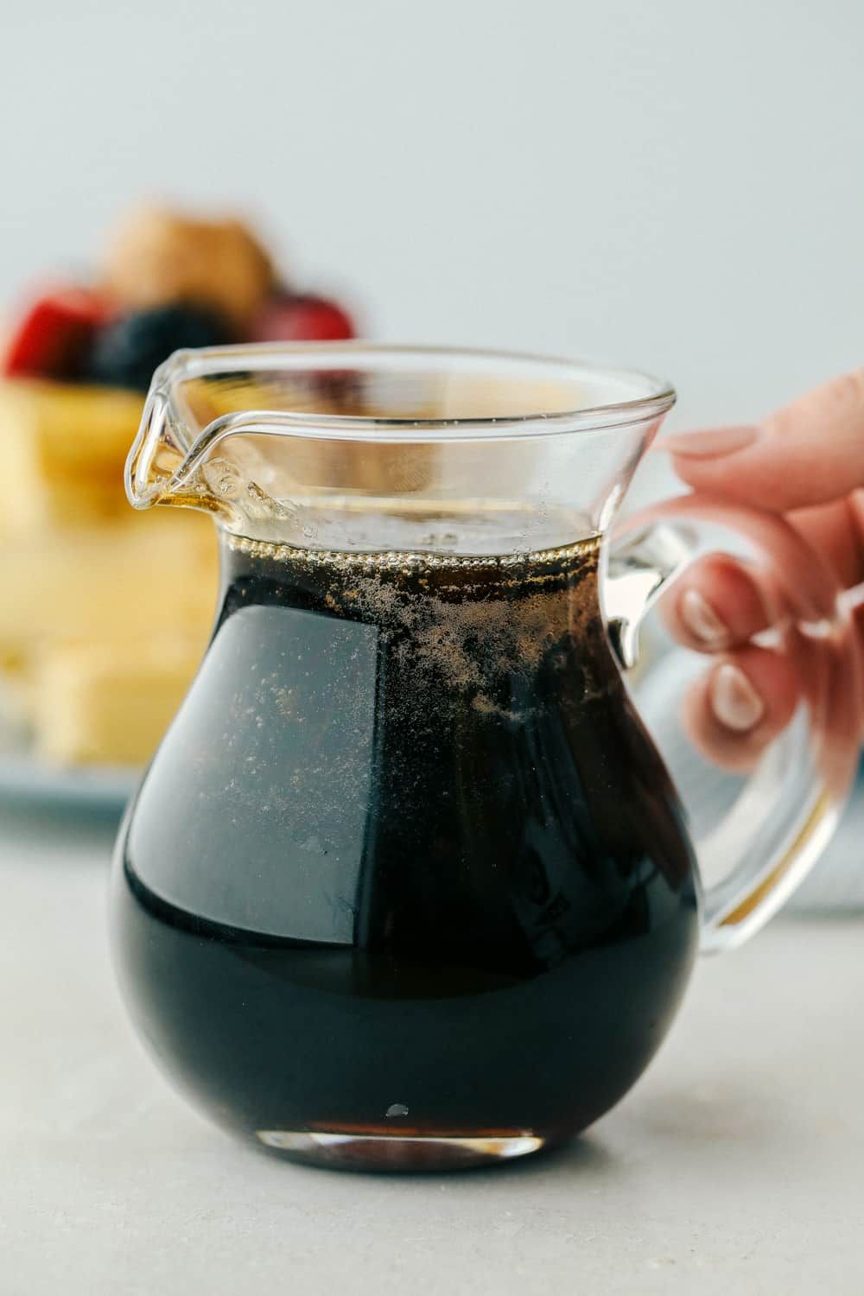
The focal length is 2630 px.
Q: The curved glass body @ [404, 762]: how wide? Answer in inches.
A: 2.4 inches
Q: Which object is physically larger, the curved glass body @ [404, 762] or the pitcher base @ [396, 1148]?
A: the curved glass body
